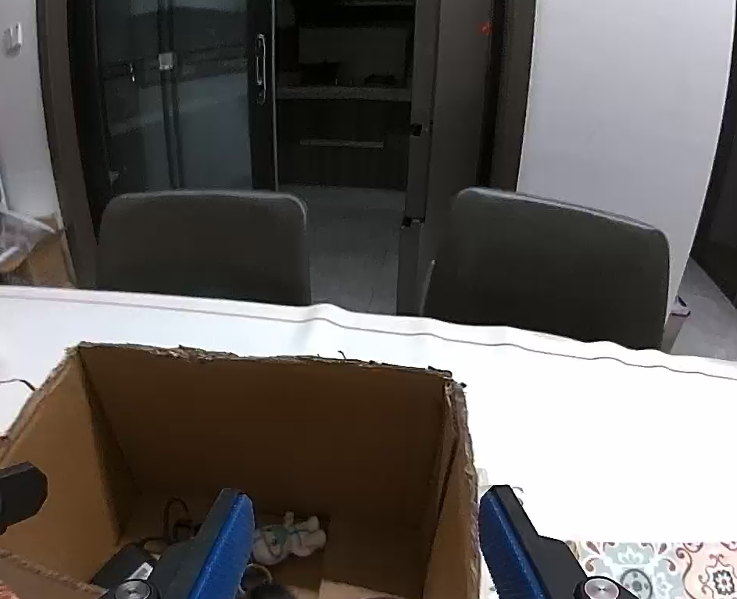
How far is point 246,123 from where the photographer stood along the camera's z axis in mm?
1414

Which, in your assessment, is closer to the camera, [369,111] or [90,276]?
[90,276]

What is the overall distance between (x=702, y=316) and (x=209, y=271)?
2.529m

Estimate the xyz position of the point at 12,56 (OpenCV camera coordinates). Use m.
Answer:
(-1.260, -0.950, 1.227)

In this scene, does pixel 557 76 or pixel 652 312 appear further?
pixel 557 76

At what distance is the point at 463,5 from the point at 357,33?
1934mm

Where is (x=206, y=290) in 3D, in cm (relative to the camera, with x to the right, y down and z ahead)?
(-23.1, -1.8, 66.6)

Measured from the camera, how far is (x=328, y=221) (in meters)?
2.857

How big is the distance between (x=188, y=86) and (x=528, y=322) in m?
1.280

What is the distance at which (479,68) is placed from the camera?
1.326m

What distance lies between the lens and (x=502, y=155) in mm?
1239

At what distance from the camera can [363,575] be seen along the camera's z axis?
27.5 centimetres

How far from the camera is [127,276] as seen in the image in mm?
686

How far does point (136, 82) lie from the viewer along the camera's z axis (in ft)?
4.523

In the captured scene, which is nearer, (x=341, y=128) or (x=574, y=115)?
(x=574, y=115)

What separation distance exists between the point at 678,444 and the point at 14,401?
713 mm

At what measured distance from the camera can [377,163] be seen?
3.221 meters
